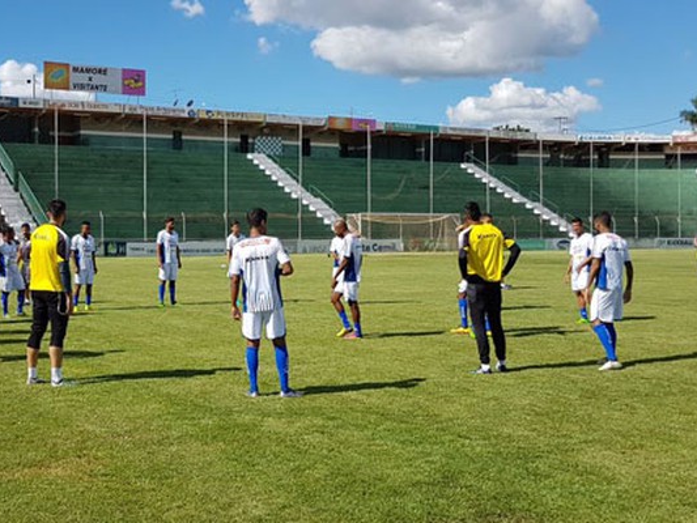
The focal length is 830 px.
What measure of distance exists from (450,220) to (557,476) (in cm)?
5406

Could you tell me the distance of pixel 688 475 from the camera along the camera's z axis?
612 centimetres

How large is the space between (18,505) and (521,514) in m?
3.31

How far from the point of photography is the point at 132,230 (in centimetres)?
5066

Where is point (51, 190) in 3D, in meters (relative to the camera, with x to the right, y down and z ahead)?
(-18.72, -4.49, 52.52)

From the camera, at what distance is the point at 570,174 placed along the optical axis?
75.6m

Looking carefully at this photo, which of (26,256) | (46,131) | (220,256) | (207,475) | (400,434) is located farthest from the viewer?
(46,131)

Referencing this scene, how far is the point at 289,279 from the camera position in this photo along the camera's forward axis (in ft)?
95.5

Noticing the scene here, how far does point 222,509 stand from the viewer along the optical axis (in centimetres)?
547

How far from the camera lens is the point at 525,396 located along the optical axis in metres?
9.00

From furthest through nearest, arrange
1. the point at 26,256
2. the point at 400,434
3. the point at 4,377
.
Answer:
the point at 26,256 → the point at 4,377 → the point at 400,434

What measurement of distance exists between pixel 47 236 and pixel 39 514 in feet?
15.6

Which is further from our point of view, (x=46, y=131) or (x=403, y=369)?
(x=46, y=131)

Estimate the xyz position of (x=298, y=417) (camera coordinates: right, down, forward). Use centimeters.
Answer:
(-48, 151, 804)

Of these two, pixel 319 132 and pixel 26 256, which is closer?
pixel 26 256

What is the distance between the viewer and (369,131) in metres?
66.1

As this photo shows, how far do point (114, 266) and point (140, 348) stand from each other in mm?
26516

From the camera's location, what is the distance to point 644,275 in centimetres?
3143

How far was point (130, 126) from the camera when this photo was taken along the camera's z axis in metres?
65.1

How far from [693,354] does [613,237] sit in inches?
89.8

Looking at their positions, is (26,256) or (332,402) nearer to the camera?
(332,402)

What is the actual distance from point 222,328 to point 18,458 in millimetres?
8615

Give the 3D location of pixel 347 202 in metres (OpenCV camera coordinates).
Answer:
(-0.10, -4.40, 61.62)
